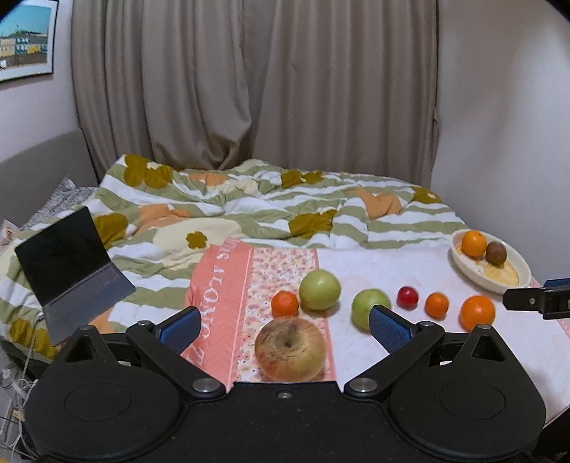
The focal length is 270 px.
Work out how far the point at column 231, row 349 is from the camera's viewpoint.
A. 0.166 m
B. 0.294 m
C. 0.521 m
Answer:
B. 0.294 m
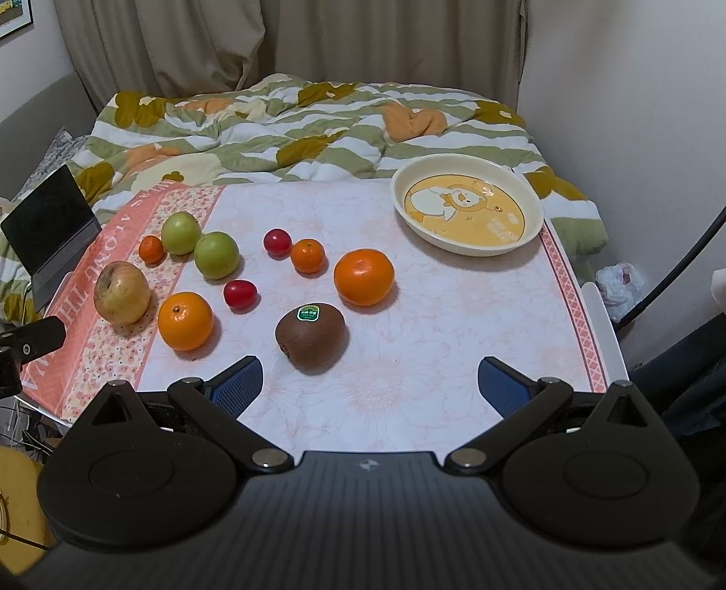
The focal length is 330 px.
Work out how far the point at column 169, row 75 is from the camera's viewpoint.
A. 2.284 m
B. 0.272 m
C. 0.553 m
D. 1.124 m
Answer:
D. 1.124 m
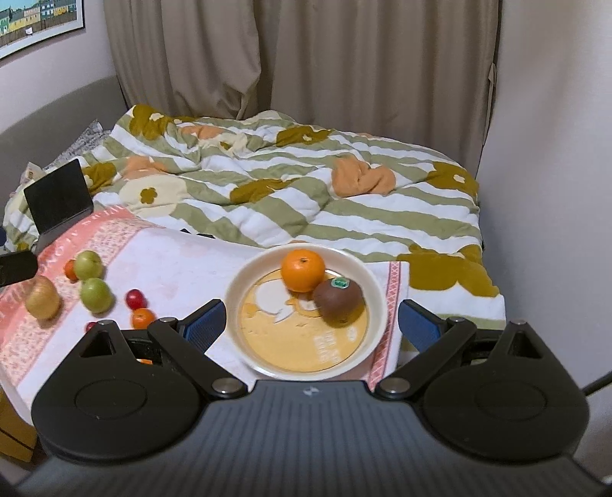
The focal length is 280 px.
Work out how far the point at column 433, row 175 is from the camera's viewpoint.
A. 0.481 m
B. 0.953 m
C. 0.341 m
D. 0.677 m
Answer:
B. 0.953 m
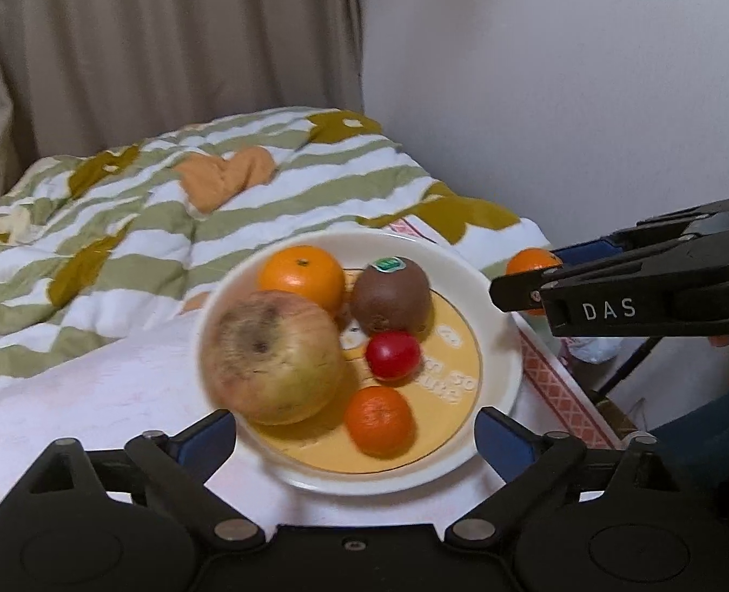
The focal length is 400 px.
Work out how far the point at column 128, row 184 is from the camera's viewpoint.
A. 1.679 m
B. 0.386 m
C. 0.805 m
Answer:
C. 0.805 m
